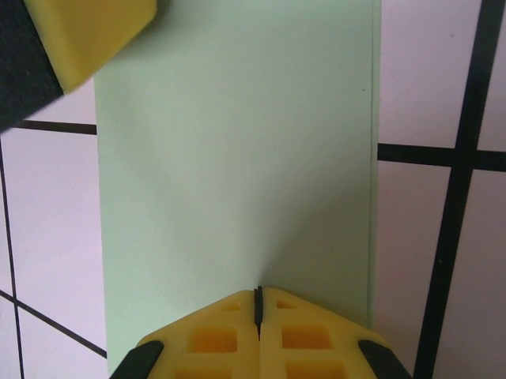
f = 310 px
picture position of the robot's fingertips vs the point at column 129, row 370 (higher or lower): higher
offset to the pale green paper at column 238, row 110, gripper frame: 0.6 centimeters left, 5.4 centimeters up and 2.2 centimeters forward
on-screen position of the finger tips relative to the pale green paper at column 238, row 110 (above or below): below
